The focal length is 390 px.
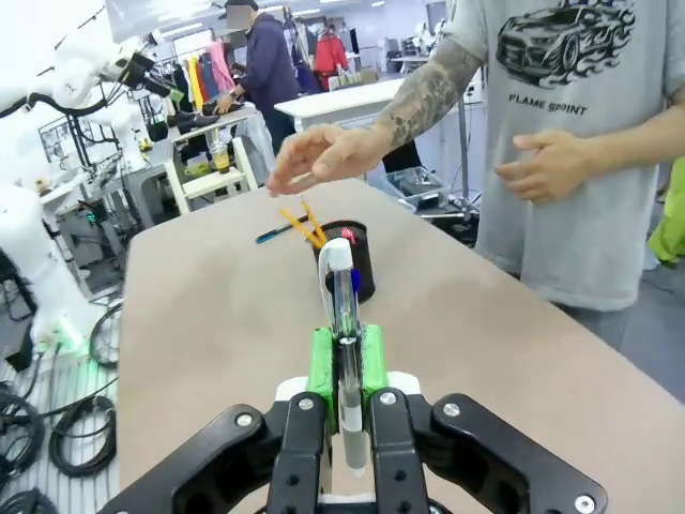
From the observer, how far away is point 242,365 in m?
0.484

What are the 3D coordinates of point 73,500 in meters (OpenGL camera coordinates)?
(-0.444, -0.387, -0.439)

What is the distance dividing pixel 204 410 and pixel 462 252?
1.506ft

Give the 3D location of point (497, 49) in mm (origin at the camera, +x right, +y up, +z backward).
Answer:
(246, 345, -521)

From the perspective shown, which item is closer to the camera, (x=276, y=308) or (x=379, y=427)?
(x=379, y=427)

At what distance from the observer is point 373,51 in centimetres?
592.2

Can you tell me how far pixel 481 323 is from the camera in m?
0.479

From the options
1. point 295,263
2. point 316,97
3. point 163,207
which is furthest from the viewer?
point 163,207

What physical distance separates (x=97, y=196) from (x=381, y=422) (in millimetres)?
2562

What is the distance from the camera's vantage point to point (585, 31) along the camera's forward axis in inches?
15.28

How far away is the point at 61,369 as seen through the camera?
703mm

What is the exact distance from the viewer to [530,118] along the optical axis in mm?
529

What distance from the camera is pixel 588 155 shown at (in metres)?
0.407

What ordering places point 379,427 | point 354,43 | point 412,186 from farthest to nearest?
1. point 354,43
2. point 412,186
3. point 379,427

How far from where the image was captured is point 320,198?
35.12 inches

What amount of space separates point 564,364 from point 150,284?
2.330 ft

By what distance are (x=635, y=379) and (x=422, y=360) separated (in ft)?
0.872

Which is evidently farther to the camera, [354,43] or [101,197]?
[354,43]

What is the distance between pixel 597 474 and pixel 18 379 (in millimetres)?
1127

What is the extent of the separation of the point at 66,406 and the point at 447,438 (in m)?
0.814

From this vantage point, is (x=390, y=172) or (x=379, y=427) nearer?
(x=379, y=427)

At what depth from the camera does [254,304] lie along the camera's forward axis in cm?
59.2

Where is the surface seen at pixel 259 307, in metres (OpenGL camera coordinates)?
(-0.128, -0.065, -0.582)
